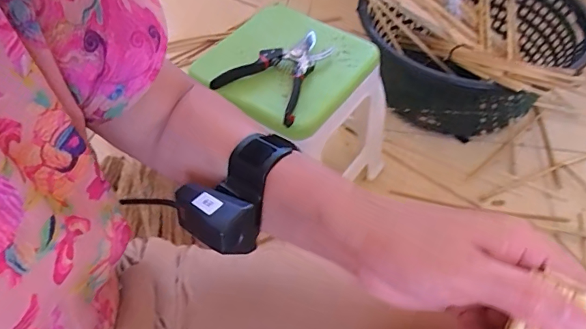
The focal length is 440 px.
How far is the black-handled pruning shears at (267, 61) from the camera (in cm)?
68.5
